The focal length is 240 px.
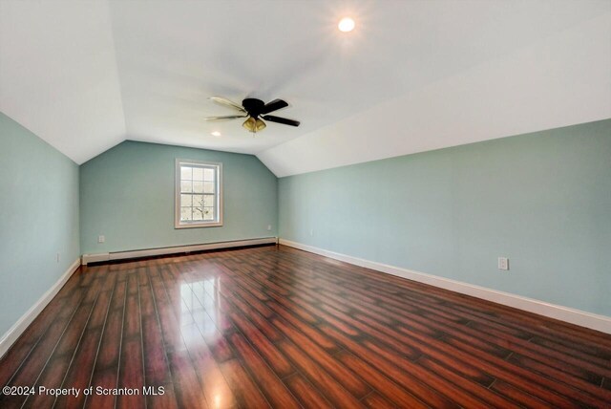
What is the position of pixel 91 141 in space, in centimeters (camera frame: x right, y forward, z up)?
(-323, 365, 94)

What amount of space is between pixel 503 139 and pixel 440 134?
658mm

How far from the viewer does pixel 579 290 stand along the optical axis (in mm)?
2316

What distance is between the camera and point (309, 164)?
17.9ft

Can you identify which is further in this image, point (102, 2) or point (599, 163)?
point (599, 163)

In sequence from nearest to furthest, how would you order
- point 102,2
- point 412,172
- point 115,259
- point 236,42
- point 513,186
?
point 102,2 < point 236,42 < point 513,186 < point 412,172 < point 115,259

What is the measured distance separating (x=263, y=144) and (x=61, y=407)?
4676 millimetres

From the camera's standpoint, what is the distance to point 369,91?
2732 millimetres

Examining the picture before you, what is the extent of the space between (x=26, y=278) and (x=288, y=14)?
131 inches

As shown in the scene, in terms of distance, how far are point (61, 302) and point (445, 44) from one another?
185 inches

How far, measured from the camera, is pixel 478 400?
1.40 m

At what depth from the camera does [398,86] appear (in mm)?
2605

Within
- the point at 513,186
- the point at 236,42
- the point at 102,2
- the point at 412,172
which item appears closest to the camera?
the point at 102,2

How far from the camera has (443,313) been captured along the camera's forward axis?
2.54 metres

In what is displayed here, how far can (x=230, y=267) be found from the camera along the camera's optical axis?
4.39 m

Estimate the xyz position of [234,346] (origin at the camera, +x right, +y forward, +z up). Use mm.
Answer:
(-578, 1969, -1151)

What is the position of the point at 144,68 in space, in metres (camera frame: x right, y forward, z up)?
(-1.50, 2.26, 1.27)

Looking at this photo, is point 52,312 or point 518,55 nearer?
point 518,55

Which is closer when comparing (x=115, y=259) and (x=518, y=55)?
(x=518, y=55)

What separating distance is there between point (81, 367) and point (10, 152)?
6.18 feet

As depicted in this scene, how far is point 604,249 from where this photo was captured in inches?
86.7

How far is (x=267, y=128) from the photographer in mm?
4172

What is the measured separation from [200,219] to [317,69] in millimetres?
4748
